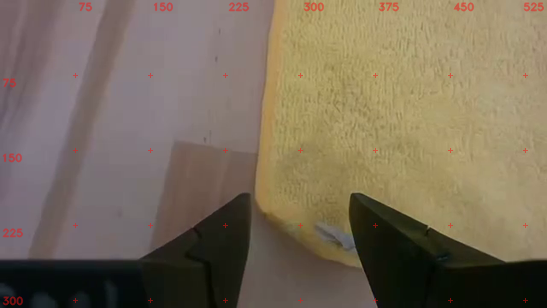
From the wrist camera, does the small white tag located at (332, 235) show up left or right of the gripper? right
